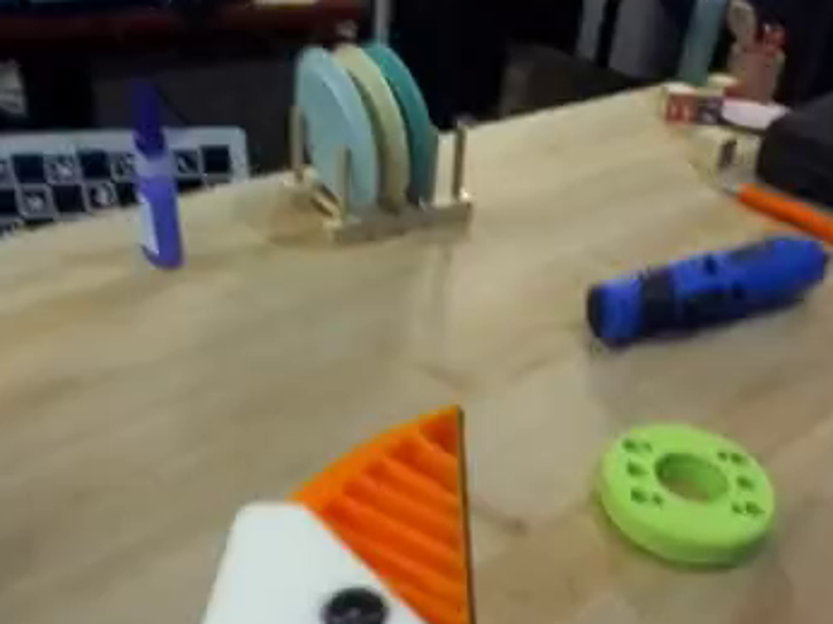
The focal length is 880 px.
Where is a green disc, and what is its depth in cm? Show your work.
Position in the image: (687, 497)
Edge pixels: (599, 467), (768, 523)
Size in the image = √((768 - 599)² + (523 - 467)²) = 178 px
Physical size ≈ 8.6 cm
Depth = focal length × physical size / size in the image = 880 × 8.6 / 178 = 42.5 cm
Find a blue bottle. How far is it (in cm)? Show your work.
Position in the image: (152, 157)
Edge pixels: (146, 82), (165, 269)
Size in the image = √((165 - 146)² + (269 - 82)²) = 188 px
Physical size ≈ 11.9 cm
Depth = focal length × physical size / size in the image = 880 × 11.9 / 188 = 55.7 cm
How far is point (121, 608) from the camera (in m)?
0.370
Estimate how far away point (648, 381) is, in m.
0.548
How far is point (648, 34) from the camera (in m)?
2.551
